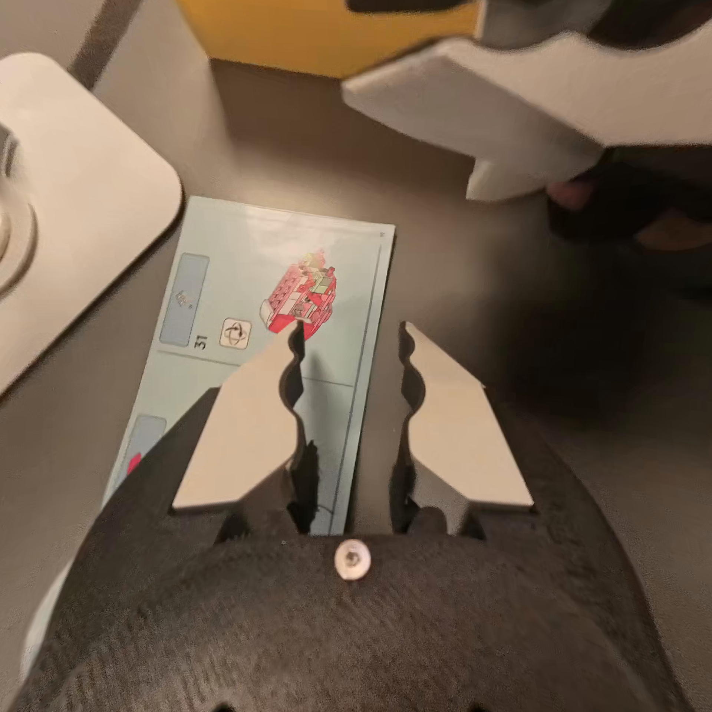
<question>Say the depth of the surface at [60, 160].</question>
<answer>roughly 18.2 cm</answer>
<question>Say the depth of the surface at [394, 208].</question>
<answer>roughly 17.6 cm</answer>
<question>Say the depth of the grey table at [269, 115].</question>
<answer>roughly 18.5 cm</answer>
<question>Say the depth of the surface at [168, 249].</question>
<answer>roughly 17.7 cm</answer>
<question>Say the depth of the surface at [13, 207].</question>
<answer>roughly 17.4 cm</answer>
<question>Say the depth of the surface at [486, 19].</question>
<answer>roughly 8.7 cm</answer>
